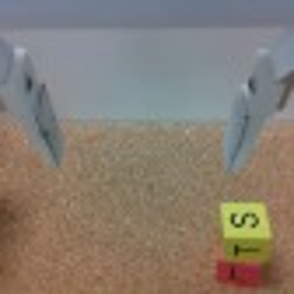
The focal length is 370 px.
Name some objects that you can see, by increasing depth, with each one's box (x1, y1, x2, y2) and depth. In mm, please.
- yellow letter block: [220, 203, 273, 262]; 278 mm
- red letter block: [217, 245, 262, 287]; 309 mm

